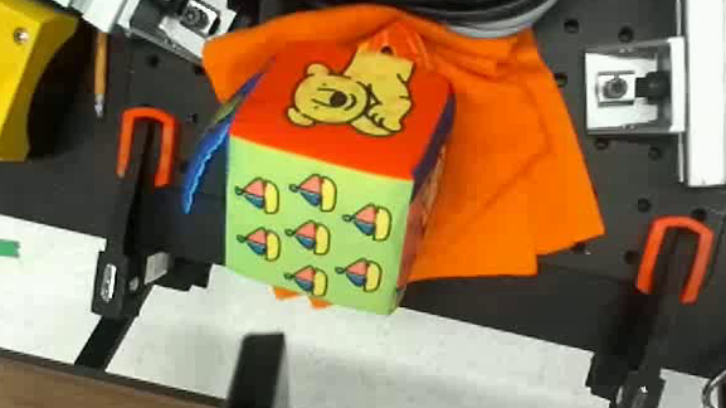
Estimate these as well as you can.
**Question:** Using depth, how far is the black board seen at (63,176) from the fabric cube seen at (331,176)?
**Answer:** Approximately 23.5 cm

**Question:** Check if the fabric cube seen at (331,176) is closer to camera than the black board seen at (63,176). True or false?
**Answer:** True

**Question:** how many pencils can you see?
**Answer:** there is one pencil, near the top left.

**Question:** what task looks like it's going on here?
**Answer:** it's not certain, but the robot seems to be getting ready to pick up the soft toy cube or the orange cloth under it.

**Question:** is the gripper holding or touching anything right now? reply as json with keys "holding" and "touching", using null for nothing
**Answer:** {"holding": null, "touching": null}

